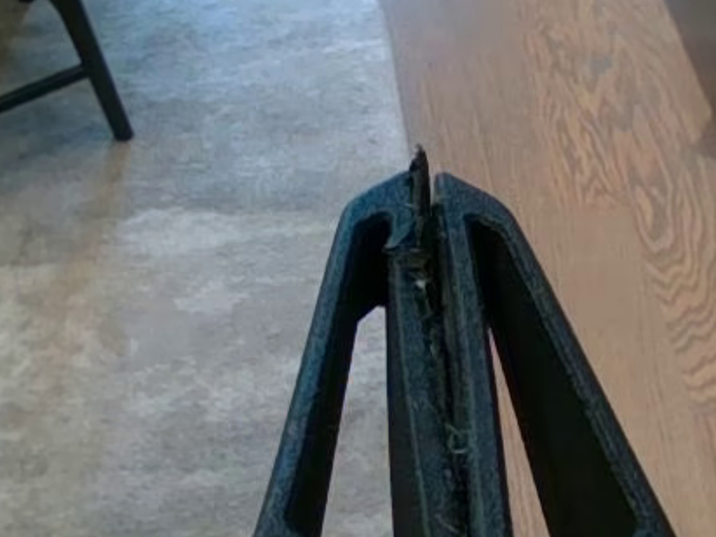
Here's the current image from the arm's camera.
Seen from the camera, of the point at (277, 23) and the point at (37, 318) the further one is the point at (277, 23).
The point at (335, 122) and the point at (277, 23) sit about 24 cm from each other.
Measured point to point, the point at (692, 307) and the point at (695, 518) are 28 cm apart.
